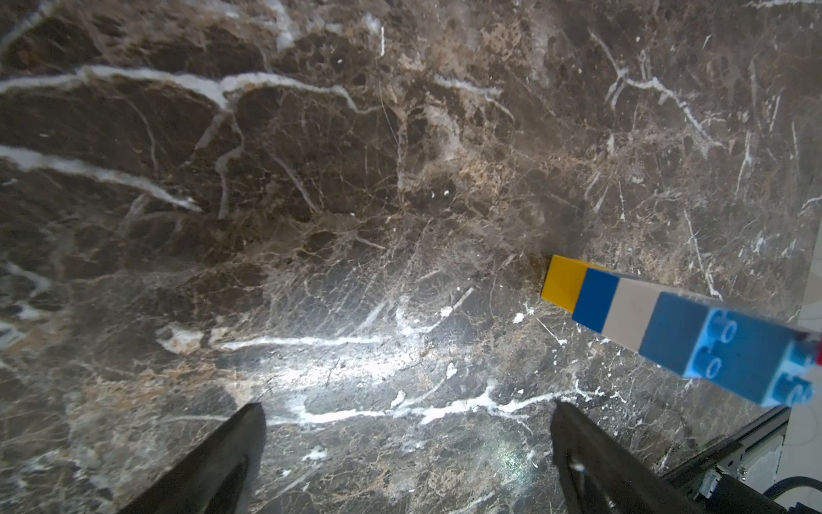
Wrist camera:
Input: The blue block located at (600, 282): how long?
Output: 32 millimeters.
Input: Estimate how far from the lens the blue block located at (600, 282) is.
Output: 166 millimeters.
